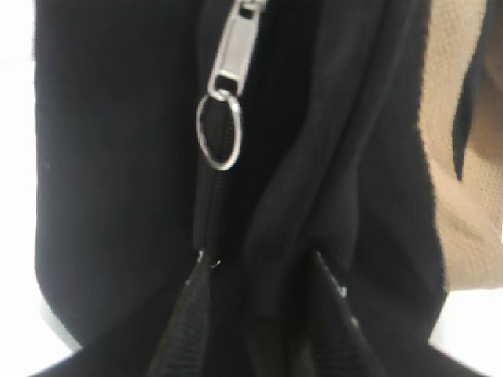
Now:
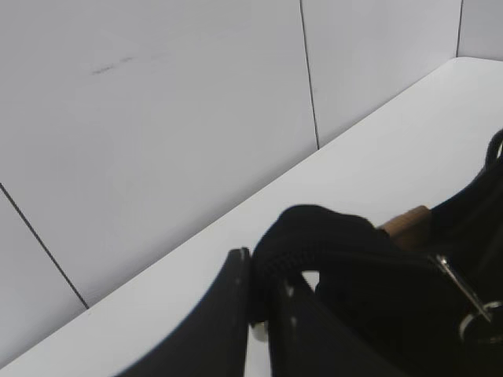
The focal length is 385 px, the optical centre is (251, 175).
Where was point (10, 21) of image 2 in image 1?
out of view
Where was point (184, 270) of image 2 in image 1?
out of view
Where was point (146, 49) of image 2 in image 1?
out of view
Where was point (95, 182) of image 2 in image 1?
out of view
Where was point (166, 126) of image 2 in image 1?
out of view
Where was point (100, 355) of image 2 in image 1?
out of view
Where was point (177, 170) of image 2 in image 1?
out of view
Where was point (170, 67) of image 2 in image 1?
out of view
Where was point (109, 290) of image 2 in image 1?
out of view
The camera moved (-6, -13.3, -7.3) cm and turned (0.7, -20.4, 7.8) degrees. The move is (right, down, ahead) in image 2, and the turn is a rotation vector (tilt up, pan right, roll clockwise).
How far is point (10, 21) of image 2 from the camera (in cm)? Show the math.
Same point in image 1: out of view, so can't triangulate
Estimated depth ≈ 32.7 cm
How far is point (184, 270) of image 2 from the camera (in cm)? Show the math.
Same point in image 1: out of view, so can't triangulate
Estimated depth ≈ 45.5 cm
